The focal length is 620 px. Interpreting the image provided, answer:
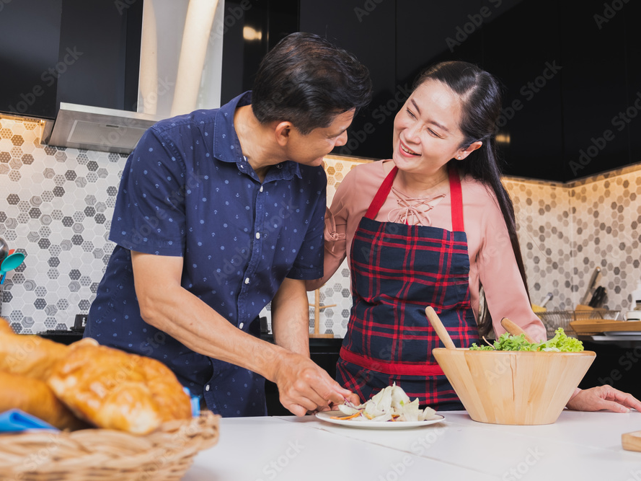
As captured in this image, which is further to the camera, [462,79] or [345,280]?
[345,280]

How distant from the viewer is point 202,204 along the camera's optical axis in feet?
4.06

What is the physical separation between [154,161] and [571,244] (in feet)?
10.6

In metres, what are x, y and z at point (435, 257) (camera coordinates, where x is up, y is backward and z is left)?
(-0.04, -1.47, -0.27)

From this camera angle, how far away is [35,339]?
55 cm

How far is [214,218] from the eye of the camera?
1247 mm

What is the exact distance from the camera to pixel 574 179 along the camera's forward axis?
3490 mm

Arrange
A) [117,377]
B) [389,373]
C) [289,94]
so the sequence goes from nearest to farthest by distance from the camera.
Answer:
1. [117,377]
2. [289,94]
3. [389,373]

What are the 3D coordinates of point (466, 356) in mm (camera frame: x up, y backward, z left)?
(-189, -1014, -237)

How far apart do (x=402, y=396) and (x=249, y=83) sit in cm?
207

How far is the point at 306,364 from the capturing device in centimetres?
102

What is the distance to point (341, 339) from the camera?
2.66 m

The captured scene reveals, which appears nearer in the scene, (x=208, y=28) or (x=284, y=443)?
(x=284, y=443)

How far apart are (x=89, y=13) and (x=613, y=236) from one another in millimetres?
2968

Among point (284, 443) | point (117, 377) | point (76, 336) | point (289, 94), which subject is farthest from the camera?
point (76, 336)

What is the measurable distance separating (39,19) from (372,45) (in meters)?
1.51

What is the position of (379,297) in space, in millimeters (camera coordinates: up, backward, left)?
(-136, -1494, -142)

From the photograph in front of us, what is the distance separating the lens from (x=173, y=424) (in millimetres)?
488

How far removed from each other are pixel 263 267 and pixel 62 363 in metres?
0.79

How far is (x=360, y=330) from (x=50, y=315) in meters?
1.73

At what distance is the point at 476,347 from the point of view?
1057 millimetres

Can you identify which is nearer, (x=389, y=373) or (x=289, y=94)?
(x=289, y=94)

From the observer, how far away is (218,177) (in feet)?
4.13
